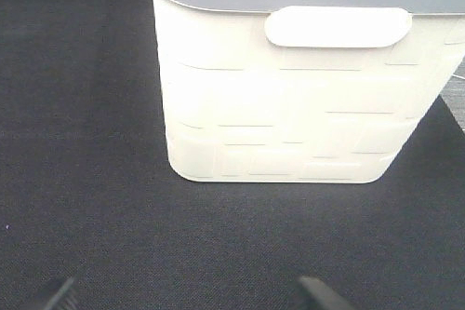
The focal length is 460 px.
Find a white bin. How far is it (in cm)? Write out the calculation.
Location: (303, 86)
Edges: (161, 83), (445, 83)
Size in pixels = 445 - 161 = 284 px
Real size ≈ 21.3 cm
Distance from the camera = focal length × real size / size in pixels = 460 × 21.3 / 284 = 34.5 cm
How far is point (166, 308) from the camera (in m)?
0.37
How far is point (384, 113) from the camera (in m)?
0.37
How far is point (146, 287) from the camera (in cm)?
38.1
